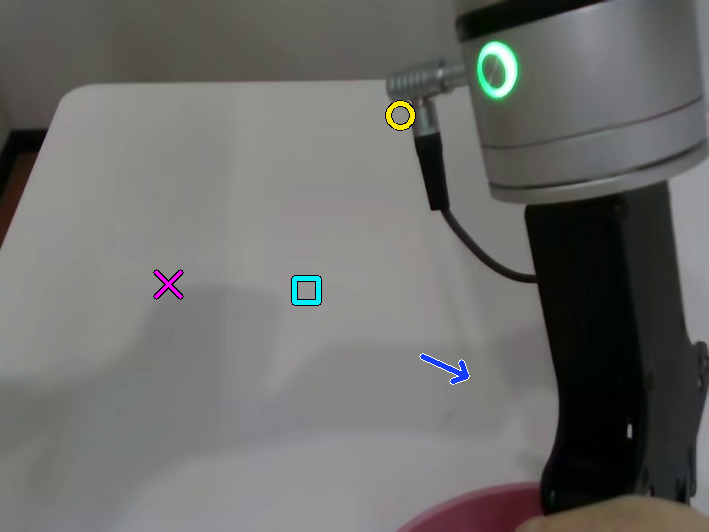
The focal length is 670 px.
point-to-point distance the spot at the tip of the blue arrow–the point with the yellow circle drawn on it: 11.3 in
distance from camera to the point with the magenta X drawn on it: 17.3 in
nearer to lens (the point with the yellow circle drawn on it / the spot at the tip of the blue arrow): The spot at the tip of the blue arrow
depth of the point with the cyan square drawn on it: 17.4 in
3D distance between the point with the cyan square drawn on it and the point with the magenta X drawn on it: 3.5 in
